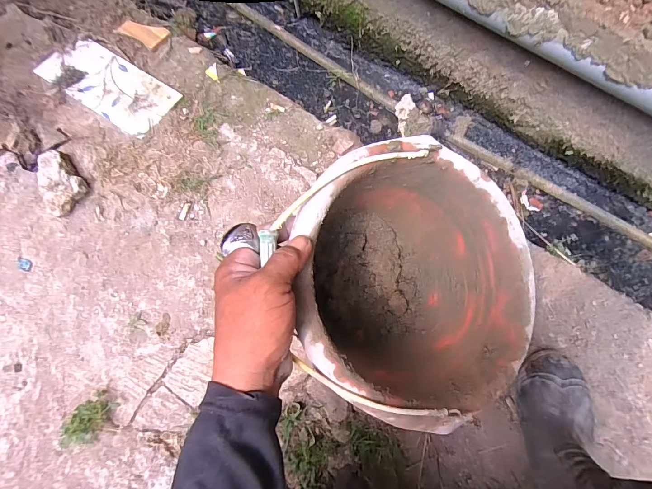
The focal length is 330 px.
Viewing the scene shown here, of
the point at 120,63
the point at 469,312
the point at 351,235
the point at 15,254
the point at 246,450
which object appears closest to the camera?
the point at 246,450

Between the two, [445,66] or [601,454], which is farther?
[445,66]

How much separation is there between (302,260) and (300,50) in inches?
26.06

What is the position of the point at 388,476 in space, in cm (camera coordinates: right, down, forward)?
(9.3, 34.8, 49.9)

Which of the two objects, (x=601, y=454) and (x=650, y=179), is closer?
(x=601, y=454)

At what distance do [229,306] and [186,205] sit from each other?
1.280 ft

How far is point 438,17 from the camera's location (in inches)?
22.94

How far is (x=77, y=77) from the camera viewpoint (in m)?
0.583

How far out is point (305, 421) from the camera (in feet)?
1.718

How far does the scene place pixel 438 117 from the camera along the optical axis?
73.3cm

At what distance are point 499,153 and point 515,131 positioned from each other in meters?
0.051

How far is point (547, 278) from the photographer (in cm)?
53.4

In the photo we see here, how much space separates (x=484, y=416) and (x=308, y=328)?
39.3 centimetres

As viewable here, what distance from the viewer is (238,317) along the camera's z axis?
226 mm

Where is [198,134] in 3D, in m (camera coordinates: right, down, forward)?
(-0.224, -0.193, 0.586)

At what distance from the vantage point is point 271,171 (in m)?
0.577

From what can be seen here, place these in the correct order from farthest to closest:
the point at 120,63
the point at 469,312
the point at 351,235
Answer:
the point at 120,63 > the point at 351,235 > the point at 469,312

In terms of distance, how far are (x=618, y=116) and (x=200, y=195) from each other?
2.325ft

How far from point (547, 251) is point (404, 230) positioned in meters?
0.263

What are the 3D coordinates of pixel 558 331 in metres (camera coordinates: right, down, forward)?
(0.363, 0.137, 0.520)

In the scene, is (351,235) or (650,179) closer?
(351,235)

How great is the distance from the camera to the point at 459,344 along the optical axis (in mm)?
413

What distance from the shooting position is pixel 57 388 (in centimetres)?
50.9
